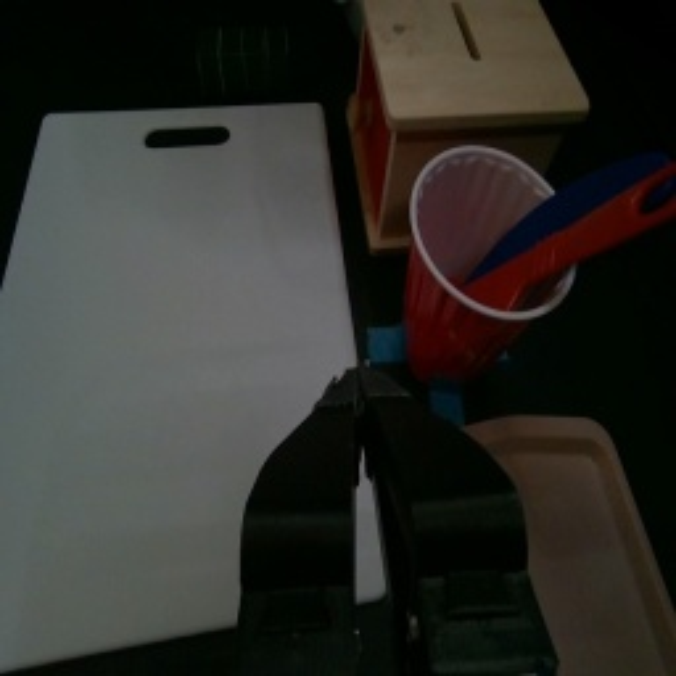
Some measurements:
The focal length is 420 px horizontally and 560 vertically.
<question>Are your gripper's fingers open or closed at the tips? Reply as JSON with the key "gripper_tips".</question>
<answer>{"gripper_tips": "closed"}</answer>
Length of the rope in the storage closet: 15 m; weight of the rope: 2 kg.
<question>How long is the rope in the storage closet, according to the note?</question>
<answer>15 m</answer>
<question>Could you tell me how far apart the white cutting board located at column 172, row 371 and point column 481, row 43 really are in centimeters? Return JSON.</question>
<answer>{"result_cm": 29.3}</answer>
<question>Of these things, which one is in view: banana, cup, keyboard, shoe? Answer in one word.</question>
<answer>Cup</answer>
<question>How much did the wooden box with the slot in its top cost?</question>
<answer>Can't tell from the photo.</answer>
